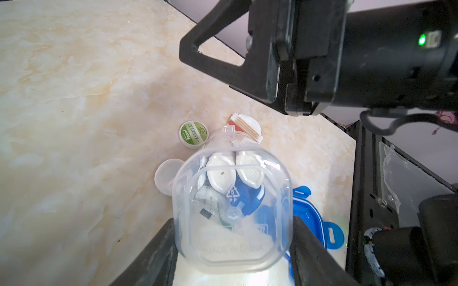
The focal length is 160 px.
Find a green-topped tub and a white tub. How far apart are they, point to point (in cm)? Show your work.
Green-topped tub: at (194, 134), depth ≈ 26.2 cm
White tub: at (167, 176), depth ≈ 21.4 cm
Gap across the image ≈ 6.0 cm
Depth gap = 26.2 − 21.4 = 4.8 cm
Distance = √(gap across the image² + depth gap²) = √(6.0² + 4.8²) = 7.7 cm
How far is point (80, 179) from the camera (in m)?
0.184
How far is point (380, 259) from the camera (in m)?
0.225
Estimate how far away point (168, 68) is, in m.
0.329
